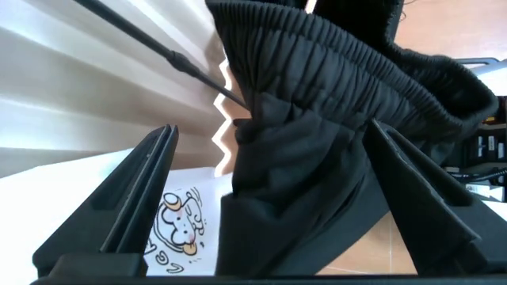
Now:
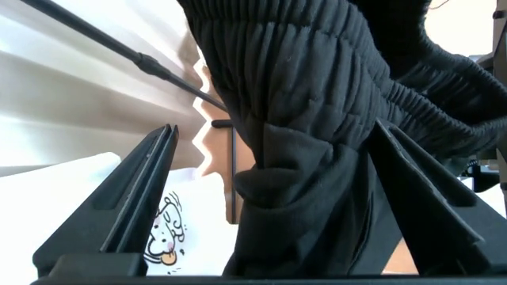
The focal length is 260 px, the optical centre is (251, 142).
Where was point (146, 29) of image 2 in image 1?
[175, 30]
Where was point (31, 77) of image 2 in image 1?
[72, 73]
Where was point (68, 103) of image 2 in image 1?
[102, 98]
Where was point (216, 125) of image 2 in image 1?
[236, 123]
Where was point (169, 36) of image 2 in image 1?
[198, 36]
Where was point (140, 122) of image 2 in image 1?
[165, 118]
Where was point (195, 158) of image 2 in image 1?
[214, 155]
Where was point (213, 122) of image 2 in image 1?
[234, 120]
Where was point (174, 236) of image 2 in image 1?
[195, 229]
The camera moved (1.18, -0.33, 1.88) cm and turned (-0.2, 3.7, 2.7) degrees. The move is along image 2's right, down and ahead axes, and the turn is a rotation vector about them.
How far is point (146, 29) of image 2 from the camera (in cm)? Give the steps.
Match in image 1: (175, 30)
Lens distortion: small
With the camera's turn undone = (175, 30) rotated by (0.2, -3.7, -2.7) degrees = (151, 31)
Parallax in x = 151 - 146 = 5 px, too small to triangulate
Estimated depth: about 98.4 cm
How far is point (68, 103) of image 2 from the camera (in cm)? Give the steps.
Match in image 1: (102, 98)
Lens distortion: small
With the camera's turn undone = (102, 98) rotated by (0.2, -3.7, -2.7) degrees = (77, 103)
Parallax in x = 77 - 68 = 9 px, too small to triangulate
Estimated depth: about 66.2 cm
